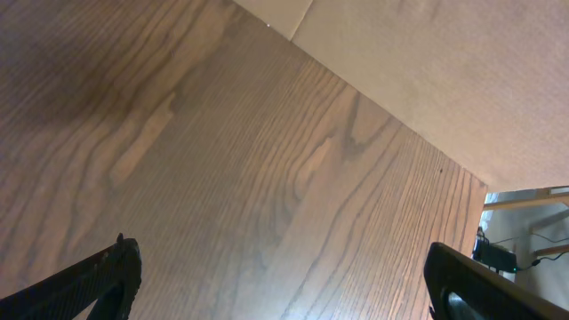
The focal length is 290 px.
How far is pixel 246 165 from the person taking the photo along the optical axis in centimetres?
34.3

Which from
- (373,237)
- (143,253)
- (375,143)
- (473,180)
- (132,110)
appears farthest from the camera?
(473,180)

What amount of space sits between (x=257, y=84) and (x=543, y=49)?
289mm

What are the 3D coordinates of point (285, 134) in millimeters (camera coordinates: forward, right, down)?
(368, 5, -30)

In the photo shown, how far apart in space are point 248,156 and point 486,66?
0.271m

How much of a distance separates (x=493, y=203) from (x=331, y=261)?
1.419 m

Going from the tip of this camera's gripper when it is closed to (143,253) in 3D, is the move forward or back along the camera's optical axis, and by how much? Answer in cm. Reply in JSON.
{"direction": "forward", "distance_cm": 19.4}

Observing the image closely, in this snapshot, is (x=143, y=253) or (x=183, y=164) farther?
(x=183, y=164)

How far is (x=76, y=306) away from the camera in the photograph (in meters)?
0.068

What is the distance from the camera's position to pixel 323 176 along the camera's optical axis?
37.1cm

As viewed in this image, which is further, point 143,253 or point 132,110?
point 132,110

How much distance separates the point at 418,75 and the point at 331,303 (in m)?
0.291

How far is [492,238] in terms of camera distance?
1478 millimetres

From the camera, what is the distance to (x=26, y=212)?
0.265 m

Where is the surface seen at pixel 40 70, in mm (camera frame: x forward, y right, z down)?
(295, -249, -91)

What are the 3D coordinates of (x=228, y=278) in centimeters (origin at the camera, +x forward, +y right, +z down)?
(30.9, -5.7, 12.9)

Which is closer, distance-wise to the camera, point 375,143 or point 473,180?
point 375,143

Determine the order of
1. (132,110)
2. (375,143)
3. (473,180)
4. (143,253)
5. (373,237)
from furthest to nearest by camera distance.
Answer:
(473,180)
(375,143)
(373,237)
(132,110)
(143,253)

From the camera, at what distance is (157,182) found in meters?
0.307

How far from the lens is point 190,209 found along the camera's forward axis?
0.312m

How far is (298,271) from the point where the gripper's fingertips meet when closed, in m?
0.259

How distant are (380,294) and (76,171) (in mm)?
374

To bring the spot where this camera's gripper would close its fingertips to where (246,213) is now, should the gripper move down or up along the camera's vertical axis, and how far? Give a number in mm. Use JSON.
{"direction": "down", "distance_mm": 28}

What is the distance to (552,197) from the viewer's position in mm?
1170

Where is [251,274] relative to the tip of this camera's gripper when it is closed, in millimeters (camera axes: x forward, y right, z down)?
(222, -34, 92)

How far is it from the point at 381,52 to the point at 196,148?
0.245m

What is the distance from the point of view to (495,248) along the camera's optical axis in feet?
4.515
